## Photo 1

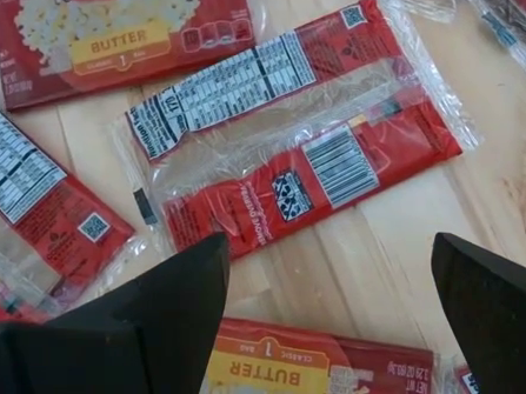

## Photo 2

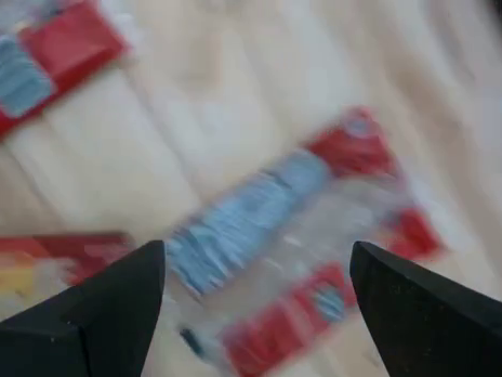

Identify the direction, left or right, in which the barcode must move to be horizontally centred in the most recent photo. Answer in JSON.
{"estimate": "right"}
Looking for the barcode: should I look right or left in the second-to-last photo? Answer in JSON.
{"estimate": "right"}
